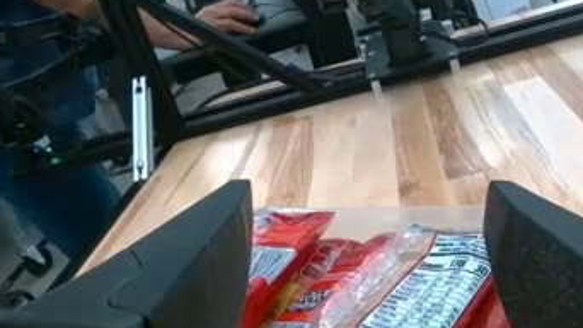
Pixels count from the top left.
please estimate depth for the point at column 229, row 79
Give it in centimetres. 97
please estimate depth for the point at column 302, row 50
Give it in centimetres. 117
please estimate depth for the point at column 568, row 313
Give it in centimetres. 8
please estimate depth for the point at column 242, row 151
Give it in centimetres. 70
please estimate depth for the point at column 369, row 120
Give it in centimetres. 66
